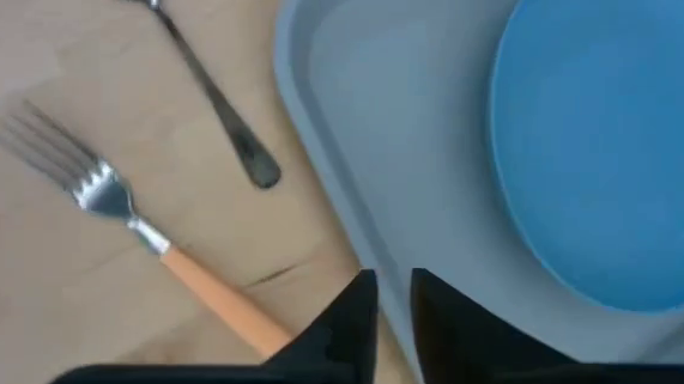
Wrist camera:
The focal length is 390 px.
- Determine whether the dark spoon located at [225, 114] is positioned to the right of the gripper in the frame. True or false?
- false
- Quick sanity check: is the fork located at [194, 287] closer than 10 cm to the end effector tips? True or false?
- false
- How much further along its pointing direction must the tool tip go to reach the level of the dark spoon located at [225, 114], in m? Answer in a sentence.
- To be level with the dark spoon located at [225, 114], the gripper must still advance 0.123 m.
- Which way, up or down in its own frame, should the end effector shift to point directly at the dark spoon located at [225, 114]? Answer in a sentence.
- To aim directly at the dark spoon located at [225, 114], the end effector must shift, in its own frame, up.
